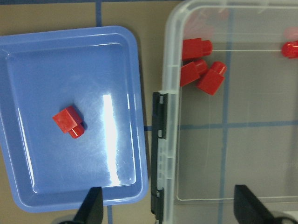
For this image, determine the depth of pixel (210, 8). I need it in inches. 9.1 in
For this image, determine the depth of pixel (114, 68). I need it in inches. 15.8 in
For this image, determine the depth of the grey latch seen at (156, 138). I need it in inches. 10.7 in
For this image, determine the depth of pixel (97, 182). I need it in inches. 17.5 in
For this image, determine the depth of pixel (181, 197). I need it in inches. 18.0 in
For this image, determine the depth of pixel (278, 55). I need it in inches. 16.0 in
